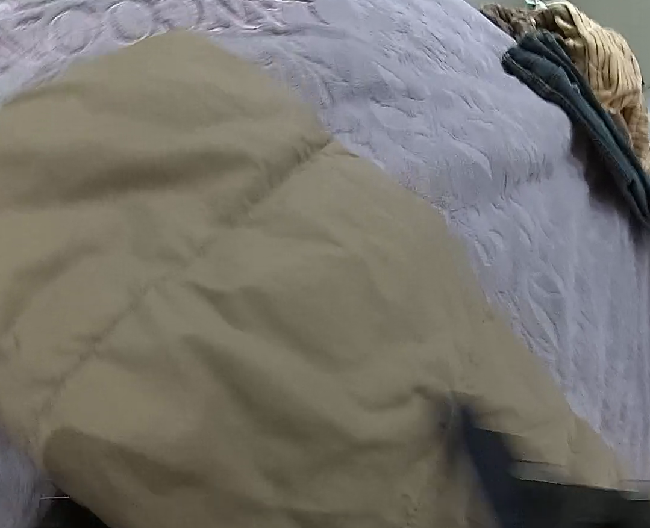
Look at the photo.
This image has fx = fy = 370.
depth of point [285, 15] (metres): 0.158
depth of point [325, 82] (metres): 0.150
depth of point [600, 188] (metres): 0.444
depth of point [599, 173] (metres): 0.470
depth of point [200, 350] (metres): 0.086
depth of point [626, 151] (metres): 0.433
